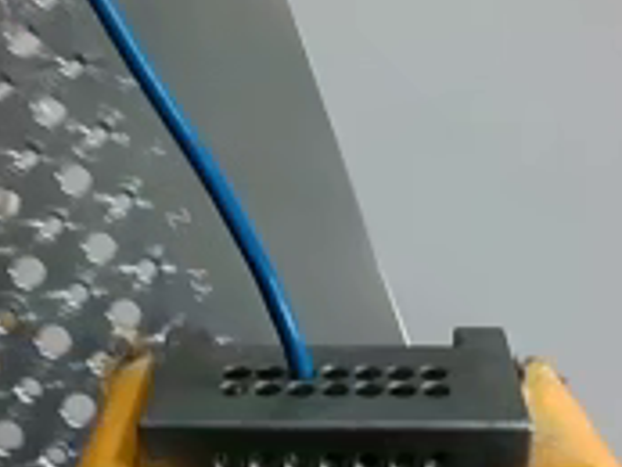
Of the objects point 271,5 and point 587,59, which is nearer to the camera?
point 271,5

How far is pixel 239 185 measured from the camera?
30.2cm

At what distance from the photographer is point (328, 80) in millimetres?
319

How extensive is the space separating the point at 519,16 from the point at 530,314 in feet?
0.301

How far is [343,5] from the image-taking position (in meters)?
0.321

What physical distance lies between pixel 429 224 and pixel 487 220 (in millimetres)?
18

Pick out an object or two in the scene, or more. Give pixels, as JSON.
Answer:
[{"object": "dark holey block connector", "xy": [336, 418]}]

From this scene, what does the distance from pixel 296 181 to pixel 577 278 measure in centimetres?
9.7

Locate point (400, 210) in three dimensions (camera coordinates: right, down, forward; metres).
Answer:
(0.027, -0.007, 0.324)

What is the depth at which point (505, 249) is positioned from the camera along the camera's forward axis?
1.088ft

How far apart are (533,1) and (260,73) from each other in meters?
0.091

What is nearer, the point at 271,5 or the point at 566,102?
the point at 271,5

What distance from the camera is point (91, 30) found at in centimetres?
29.7

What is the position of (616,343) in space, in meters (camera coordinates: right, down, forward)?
(0.096, 0.034, 0.339)

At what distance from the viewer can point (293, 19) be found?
1.007 feet

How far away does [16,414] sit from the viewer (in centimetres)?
28.7

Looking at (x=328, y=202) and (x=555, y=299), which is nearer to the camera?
(x=328, y=202)

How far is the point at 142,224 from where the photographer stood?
0.970ft
